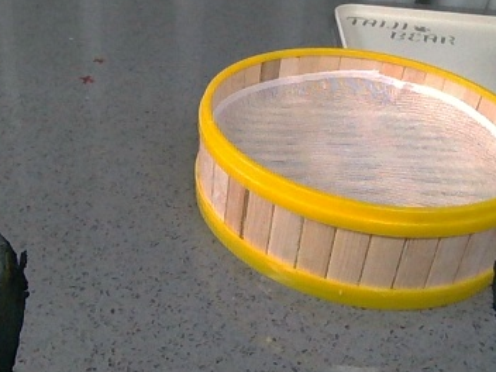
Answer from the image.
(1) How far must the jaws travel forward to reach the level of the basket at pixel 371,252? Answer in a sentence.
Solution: The gripper's remaining advance to be level with the basket at pixel 371,252 is 15.1 cm.
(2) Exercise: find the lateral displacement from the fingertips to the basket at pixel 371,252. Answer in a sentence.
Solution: To line the gripper up with the basket at pixel 371,252, it needs to move 7.8 cm right.
